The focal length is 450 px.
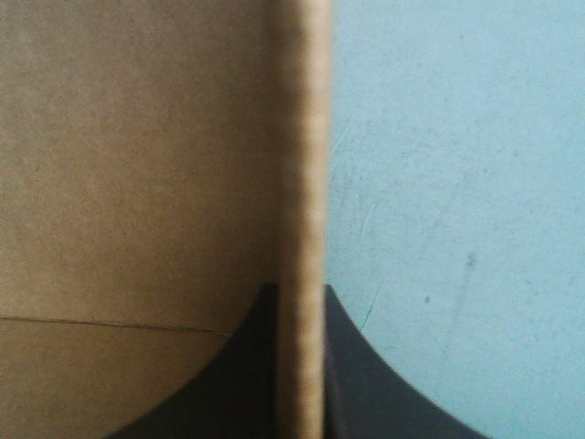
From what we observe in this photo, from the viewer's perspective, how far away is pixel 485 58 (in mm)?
306

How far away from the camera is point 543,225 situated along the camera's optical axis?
0.984 feet

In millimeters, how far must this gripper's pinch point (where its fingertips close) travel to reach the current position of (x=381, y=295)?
178

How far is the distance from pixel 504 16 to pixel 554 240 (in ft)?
0.51

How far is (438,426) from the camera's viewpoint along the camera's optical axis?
0.205 ft

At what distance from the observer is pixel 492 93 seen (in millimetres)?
304

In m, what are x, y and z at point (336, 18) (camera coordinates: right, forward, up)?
(0.030, 0.300, 0.119)

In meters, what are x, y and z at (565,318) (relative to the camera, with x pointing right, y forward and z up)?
(0.178, 0.296, -0.078)

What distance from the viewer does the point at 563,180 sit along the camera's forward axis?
0.30 meters

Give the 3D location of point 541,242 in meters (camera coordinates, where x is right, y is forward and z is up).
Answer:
(0.164, 0.299, -0.029)

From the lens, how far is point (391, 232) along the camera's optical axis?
0.959 feet

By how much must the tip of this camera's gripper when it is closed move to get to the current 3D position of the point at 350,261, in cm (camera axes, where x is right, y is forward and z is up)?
(3.7, 16.7, -0.8)

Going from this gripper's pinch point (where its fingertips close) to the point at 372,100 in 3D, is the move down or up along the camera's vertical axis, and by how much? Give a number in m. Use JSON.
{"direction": "up", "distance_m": 0.097}

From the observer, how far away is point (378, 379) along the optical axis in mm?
77

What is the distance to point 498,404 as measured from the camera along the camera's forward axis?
0.29 m

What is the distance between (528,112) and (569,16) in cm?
7.5

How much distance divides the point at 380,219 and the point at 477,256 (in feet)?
0.22

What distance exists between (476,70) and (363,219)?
0.414 ft

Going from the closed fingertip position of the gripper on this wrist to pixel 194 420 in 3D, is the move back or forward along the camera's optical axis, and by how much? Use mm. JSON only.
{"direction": "back", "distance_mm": 60}

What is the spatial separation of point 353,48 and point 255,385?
0.865 ft

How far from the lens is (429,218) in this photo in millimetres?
295

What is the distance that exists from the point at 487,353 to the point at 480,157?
126mm
